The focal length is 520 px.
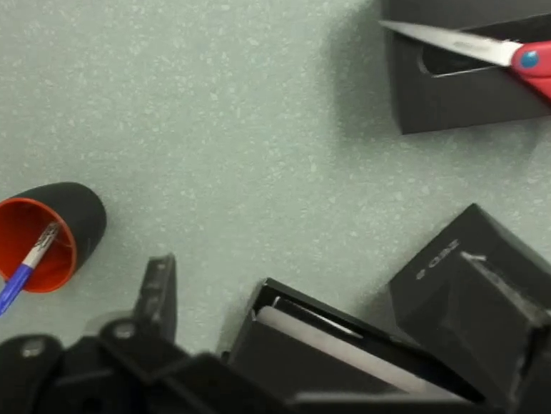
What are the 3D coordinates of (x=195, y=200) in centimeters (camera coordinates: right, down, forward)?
(-7.5, -0.6, 48.6)

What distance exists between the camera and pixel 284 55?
0.437m

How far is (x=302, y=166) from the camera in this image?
463mm

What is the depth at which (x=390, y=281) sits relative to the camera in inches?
18.81

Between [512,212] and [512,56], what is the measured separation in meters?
0.157

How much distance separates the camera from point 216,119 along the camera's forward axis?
460 mm

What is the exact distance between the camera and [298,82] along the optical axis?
0.442 m

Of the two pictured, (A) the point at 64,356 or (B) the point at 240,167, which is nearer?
(A) the point at 64,356

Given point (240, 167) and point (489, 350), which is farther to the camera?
point (240, 167)

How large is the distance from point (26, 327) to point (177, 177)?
0.259 metres

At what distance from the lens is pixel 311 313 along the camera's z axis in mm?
483

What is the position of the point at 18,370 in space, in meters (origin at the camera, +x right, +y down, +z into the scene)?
(-0.049, 0.031, 0.095)

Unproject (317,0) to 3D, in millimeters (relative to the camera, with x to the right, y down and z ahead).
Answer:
(32, -163, 422)

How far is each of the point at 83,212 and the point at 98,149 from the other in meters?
0.068

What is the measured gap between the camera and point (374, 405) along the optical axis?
97 mm

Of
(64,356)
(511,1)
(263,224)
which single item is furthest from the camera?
(263,224)

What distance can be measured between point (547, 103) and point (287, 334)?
258mm

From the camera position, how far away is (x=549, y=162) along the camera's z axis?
1.437ft

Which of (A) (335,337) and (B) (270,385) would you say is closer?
(A) (335,337)

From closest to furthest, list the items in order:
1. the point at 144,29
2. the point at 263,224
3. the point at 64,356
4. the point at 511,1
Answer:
1. the point at 64,356
2. the point at 511,1
3. the point at 144,29
4. the point at 263,224

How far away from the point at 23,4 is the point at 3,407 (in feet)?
1.514

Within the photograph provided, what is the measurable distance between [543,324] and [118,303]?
46.7 cm

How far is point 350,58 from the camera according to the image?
43.2cm
